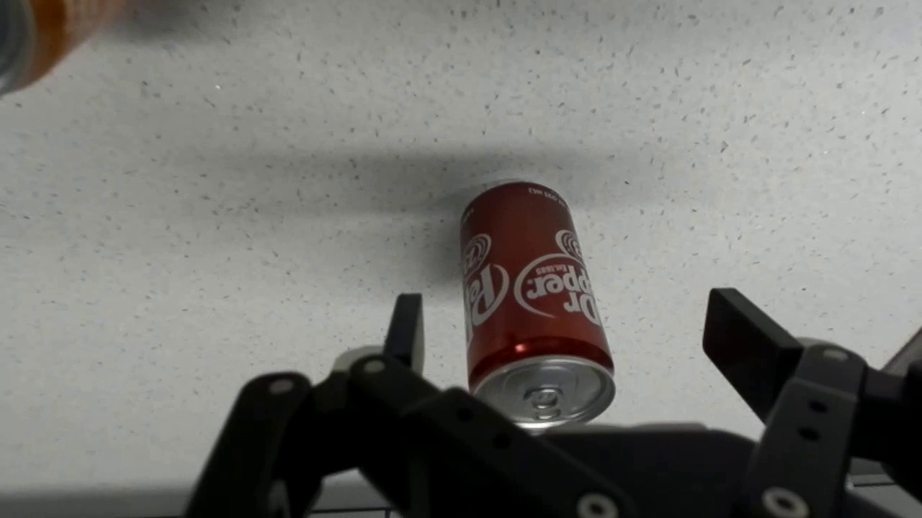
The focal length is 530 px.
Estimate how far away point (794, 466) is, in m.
0.07
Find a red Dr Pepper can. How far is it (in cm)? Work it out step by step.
Pixel: (525, 265)
Edge pixels: (465, 309), (595, 300)
Size in the image = sqrt((595 - 465)^2 + (309 - 300)^2) = 130 px
Actual size ≈ 5.3 cm
Distance = focal length * actual size / size in the image = 530 * 5.3 / 130 = 21.6 cm
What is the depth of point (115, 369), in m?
0.35
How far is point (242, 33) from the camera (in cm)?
20.2
